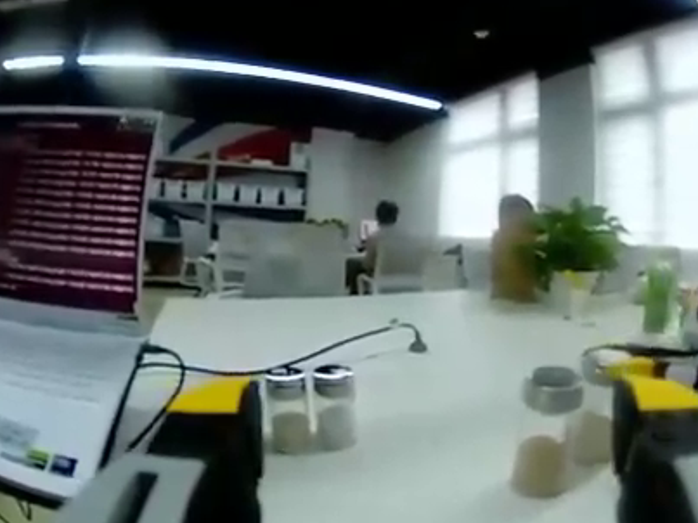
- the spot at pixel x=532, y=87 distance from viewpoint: 2.960 m
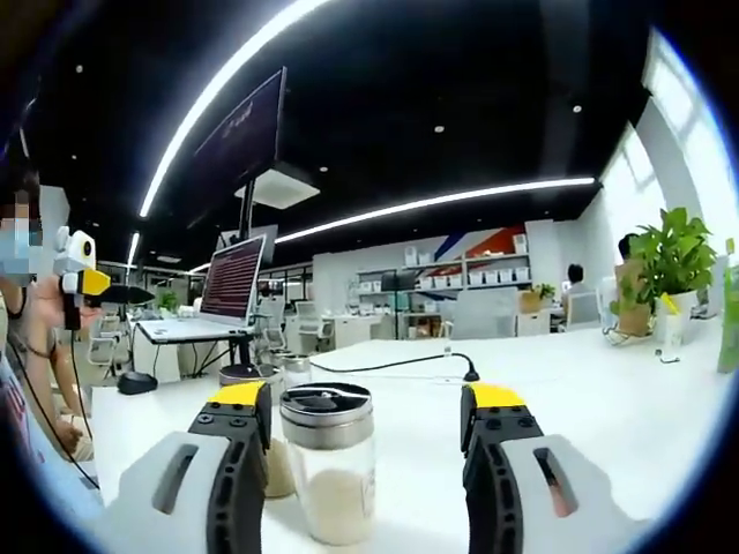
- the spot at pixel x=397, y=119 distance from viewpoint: 2.186 m
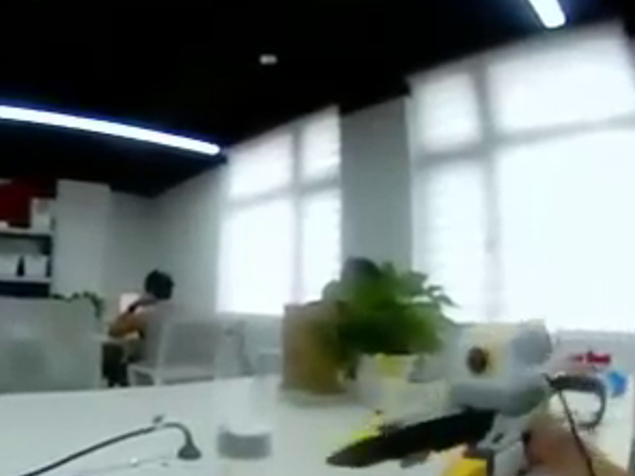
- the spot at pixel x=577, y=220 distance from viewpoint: 2.258 m
